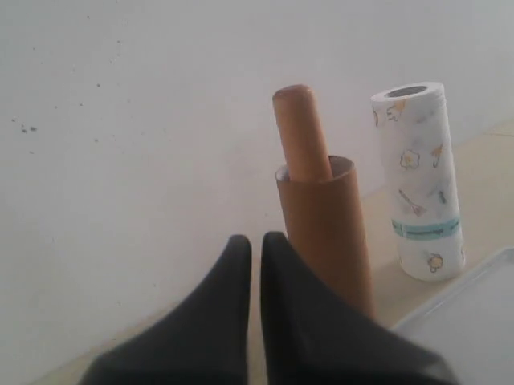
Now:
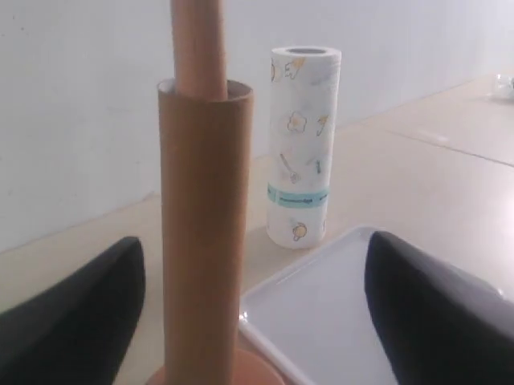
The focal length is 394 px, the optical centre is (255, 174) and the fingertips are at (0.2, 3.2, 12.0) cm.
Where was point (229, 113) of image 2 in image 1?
[335, 188]
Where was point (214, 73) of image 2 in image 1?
[317, 160]
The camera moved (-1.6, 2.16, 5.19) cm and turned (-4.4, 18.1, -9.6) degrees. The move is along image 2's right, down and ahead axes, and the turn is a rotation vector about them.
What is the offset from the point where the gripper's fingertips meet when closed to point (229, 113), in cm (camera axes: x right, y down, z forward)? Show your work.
Match in image 1: (335, 188)
Lens distortion: small
With the camera's turn undone = (335, 188) rotated by (4.4, -18.1, 9.6) degrees = (209, 160)
Shift in y = 160 - 113 = 47 px
Pixels from centre = 160 - 174 = -14 px
Depth = (focal length * move down - pixels from centre * move ahead) / shift = (394 * 2.16 - (-14) * 5.19) / 47 = (851.04 - (-72.66)) / 47 = 923.7 / 47 = 19.7 cm
Right of the camera = (x - centre x) * depth / focal length = (229 - 255) * 19.7 / 394 = -1.3 cm
Down from the camera = (y - centre y) * depth / focal length = (113 - 174) * 19.7 / 394 = -3.1 cm
From the fingertips = (right, down, depth) - fingertips = (-1.3, -3.1, 19.7) - (0.2, 3.2, 12.0) = (-1.5, -6.3, 7.7) cm
Is that point where the fingertips would close? no
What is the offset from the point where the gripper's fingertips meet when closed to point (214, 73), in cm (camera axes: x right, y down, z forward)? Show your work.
Match in image 1: (317, 160)
Lens distortion: small
With the camera's turn undone = (317, 160) rotated by (4.4, -18.1, 9.6) degrees = (196, 130)
Shift in y = 130 - 73 = 57 px
Pixels from centre = 130 - 174 = -44 px
Depth = (focal length * move down - pixels from centre * move ahead) / shift = (394 * 2.16 - (-44) * 5.19) / 57 = (851.04 - (-228.36)) / 57 = 1079.4 / 57 = 18.9 cm
Right of the camera = (x - centre x) * depth / focal length = (214 - 255) * 18.9 / 394 = -2.0 cm
Down from the camera = (y - centre y) * depth / focal length = (73 - 174) * 18.9 / 394 = -4.8 cm
From the fingertips = (right, down, depth) - fingertips = (-2.0, -4.8, 18.9) - (0.2, 3.2, 12.0) = (-2.2, -8.0, 6.9) cm
Is that point where the fingertips would close? no
